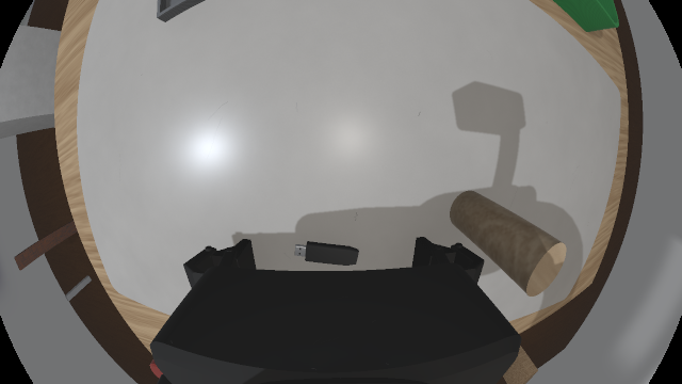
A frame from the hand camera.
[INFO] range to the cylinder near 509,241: 8.3 cm
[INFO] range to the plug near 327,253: 13.8 cm
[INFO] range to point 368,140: 12.5 cm
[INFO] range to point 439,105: 12.0 cm
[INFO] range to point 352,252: 13.9 cm
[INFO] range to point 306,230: 13.9 cm
